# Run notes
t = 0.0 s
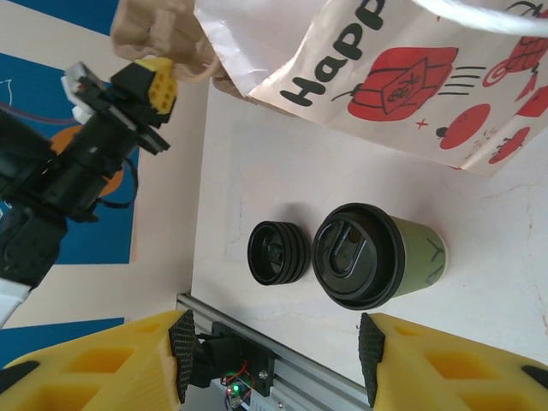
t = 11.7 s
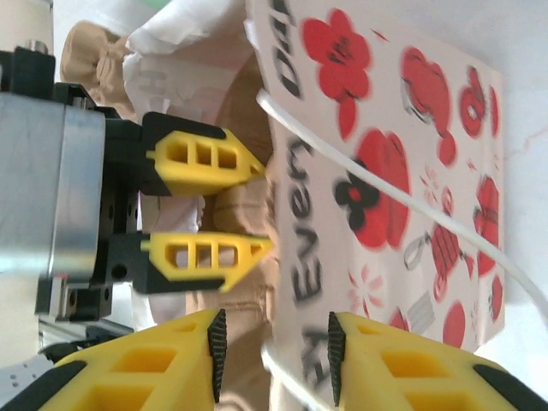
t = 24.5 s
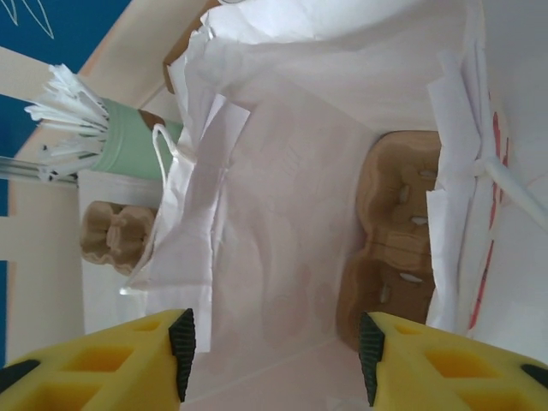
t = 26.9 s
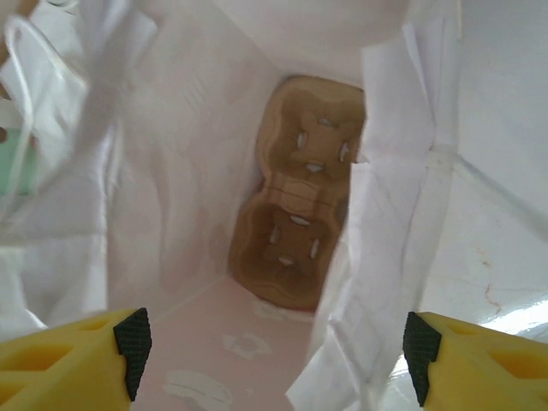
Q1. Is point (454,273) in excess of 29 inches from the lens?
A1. No.

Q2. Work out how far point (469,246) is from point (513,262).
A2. Around 1.4 inches.

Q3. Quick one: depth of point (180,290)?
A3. Around 7.6 inches.

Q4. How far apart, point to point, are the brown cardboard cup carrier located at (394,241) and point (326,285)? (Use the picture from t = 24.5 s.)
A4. Around 3.2 inches.

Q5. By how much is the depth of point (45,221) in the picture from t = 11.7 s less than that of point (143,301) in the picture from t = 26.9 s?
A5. 3.3 inches.

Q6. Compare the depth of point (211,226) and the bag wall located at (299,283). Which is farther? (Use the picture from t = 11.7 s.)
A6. Point (211,226).

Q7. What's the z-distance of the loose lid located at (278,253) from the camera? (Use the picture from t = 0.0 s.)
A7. Around 18.6 inches.

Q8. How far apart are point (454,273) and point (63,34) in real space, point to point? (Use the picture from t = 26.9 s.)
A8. Around 22.3 inches.

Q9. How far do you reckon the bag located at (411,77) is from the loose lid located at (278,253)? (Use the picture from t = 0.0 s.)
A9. Around 13.4 inches.

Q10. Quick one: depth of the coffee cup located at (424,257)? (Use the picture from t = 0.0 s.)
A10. Around 11.0 inches.

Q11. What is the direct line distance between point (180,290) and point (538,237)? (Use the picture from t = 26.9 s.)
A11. Around 11.4 inches.

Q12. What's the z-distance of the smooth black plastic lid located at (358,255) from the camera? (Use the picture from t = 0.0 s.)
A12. Around 10.3 inches.

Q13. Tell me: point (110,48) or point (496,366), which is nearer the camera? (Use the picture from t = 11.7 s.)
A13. Point (496,366).

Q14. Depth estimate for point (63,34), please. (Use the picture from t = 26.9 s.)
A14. Around 18.1 inches.

